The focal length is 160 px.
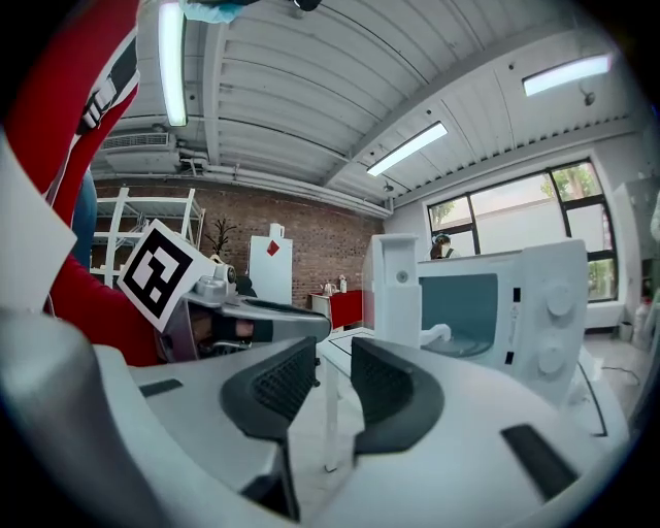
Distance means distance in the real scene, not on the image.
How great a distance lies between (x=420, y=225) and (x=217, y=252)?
3715 millimetres

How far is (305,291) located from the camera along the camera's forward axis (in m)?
2.645

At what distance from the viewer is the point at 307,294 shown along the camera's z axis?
104.58 inches

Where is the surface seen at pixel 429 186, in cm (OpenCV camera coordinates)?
(209.6, -152.1, 274.5)

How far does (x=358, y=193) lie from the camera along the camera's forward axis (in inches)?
129.80

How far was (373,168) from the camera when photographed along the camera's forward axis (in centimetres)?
196.0

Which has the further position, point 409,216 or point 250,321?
point 409,216

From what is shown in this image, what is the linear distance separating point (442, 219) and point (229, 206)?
4.074 meters

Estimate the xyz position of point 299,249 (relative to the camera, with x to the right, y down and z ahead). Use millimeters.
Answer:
(-524, -168, 2676)

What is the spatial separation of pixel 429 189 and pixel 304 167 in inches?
100.06

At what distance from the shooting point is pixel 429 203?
299.1 cm

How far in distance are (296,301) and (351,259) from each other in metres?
1.419

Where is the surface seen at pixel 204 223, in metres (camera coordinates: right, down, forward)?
(-1.893, -0.537, 1.949)

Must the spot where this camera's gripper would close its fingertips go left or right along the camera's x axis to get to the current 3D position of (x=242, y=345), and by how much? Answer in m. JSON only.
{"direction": "left", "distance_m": 0.068}

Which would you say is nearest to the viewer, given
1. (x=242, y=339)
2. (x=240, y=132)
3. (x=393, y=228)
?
(x=242, y=339)

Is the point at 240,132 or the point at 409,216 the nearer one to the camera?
the point at 240,132

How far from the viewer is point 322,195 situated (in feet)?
9.065

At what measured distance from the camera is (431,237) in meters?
2.961

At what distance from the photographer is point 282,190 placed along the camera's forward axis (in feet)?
7.990

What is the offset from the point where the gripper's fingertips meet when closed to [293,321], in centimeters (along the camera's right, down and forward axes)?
(-2.6, 0.5, 2.8)

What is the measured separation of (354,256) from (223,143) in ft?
10.078

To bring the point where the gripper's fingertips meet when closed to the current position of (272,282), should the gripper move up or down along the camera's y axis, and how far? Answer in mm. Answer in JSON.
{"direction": "down", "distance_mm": 232}

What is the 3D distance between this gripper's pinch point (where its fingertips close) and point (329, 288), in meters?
2.234

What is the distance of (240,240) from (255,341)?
249.4 cm

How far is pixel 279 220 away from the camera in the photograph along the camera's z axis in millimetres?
2558

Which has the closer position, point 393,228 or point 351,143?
point 351,143

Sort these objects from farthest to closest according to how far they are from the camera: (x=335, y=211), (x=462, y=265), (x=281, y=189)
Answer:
(x=335, y=211)
(x=281, y=189)
(x=462, y=265)
